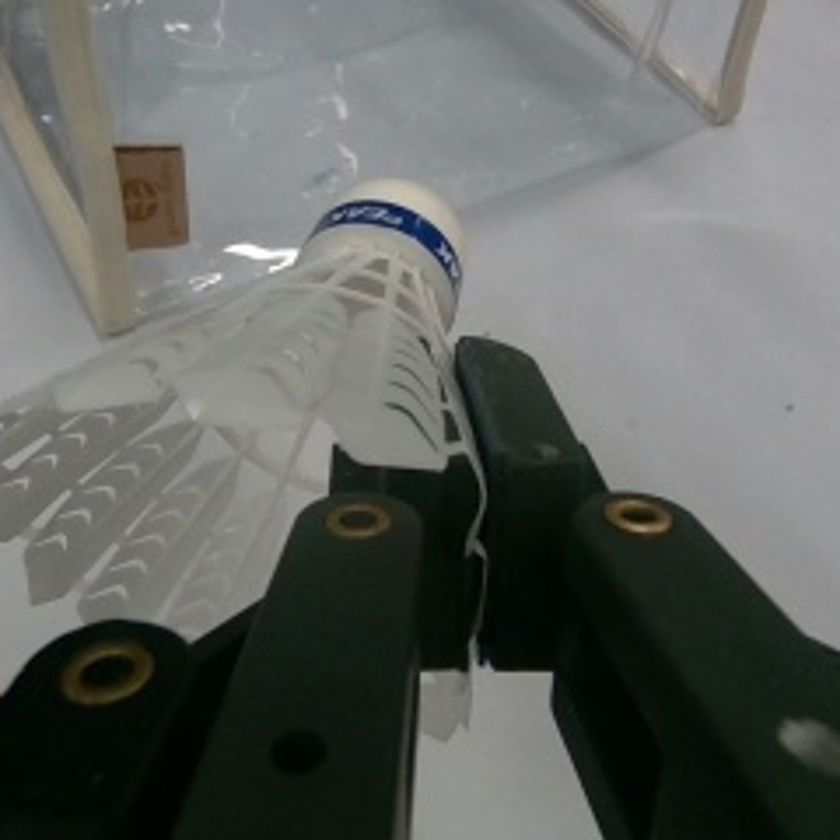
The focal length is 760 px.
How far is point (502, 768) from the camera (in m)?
0.168
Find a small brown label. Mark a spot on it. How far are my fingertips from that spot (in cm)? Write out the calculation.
Where the fingertips would meet: at (454, 464), depth ≈ 11.2 cm
Small brown label: at (145, 194), depth ≈ 20.3 cm
Forward = object depth − fingertip depth = 20.3 − 11.2 = 9.1 cm
Right of the fingertips ≈ -7.6 cm
Down from the fingertips ≈ -6.7 cm
Total distance = √(forward² + right² + down²) = √(9.1² + (-7.6)² + (-6.7)²) = 13.6 cm
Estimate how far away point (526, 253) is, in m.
0.255
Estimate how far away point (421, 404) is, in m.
0.099
